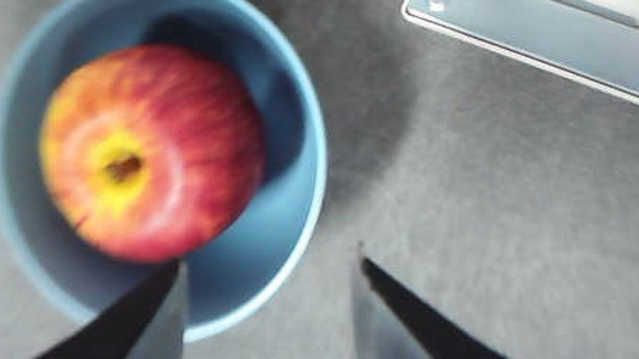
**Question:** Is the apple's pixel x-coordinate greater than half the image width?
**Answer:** No.

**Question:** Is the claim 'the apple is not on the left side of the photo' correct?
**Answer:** No.

